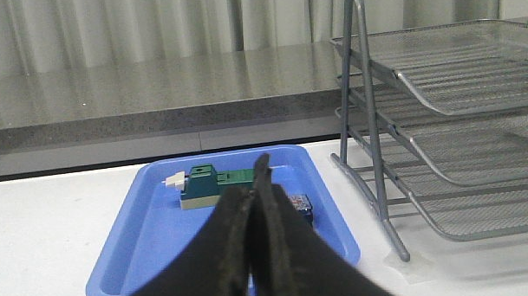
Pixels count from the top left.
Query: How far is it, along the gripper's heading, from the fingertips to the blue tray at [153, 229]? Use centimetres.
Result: 34.4 cm
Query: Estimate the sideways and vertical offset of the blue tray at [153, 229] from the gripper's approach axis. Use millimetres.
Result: 114 mm to the left, then 239 mm down
